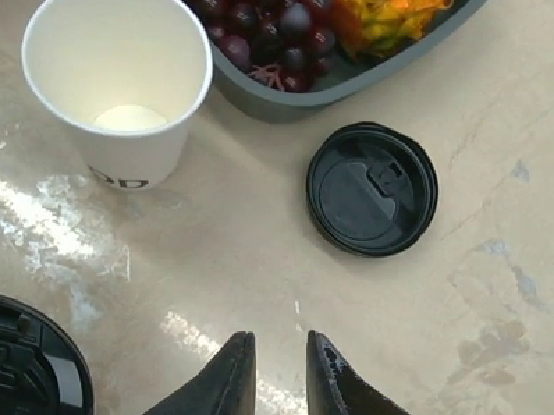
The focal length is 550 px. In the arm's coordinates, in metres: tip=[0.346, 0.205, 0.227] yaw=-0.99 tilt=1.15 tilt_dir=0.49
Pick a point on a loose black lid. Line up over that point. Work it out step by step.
Loose black lid: at (373, 191)
Going straight down, the gripper lands at: (217, 391)
Gap right in the image ≈ 0.102 m
Gap up in the image ≈ 0.137 m
Image right, in the arm's axes = (cos(yaw), sin(yaw)) = (cos(-0.99), sin(-0.99)) = (0.549, -0.836)
Image up, in the arm's axes = (-sin(yaw), cos(yaw)) = (0.836, 0.549)
Move = gap right × image right + gap up × image up = 0.102 × (0.549, -0.836) + 0.137 × (0.836, 0.549) = (0.171, -0.010) m
Goal = tip + move = (0.346, 0.205) + (0.171, -0.010) = (0.517, 0.195) m
Distance to move = √(0.171² + (-0.010)²) = 0.171 m
Lined up before moving (within 0.02 m)? 0.171 ≥ 0.02, so no
